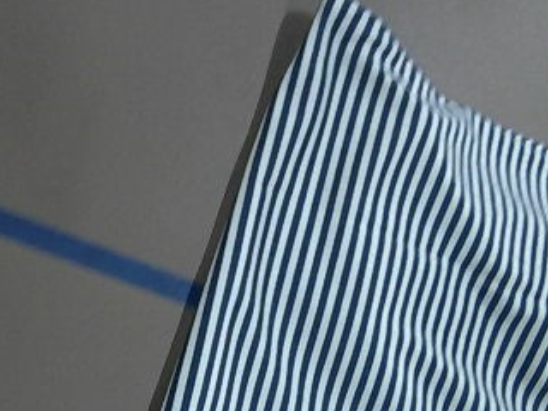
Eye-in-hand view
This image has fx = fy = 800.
**Question:** How far away from the viewer does pixel (348, 264) sit? [cm] Leave out the unit.
**Answer:** 32.6

**Question:** is the camera less than 80 centimeters away from pixel (345, 41)
Write 1 for yes and 0 for no.
**Answer:** 1

**Question:** Is pixel (468, 209) at a shallower depth than pixel (124, 393)? Write 1 for yes and 0 for no.
**Answer:** 0

**Question:** Tell me the distance from the viewpoint to pixel (12, 367). [cm] Leave out the unit.
**Answer:** 27.4

**Question:** From where this photo was taken, how far away is pixel (345, 379)? [cm] Leave out the unit.
**Answer:** 32.0

**Question:** How far is pixel (88, 240) from me, looking through this camera? [cm] Leave out the unit.
**Answer:** 29.1

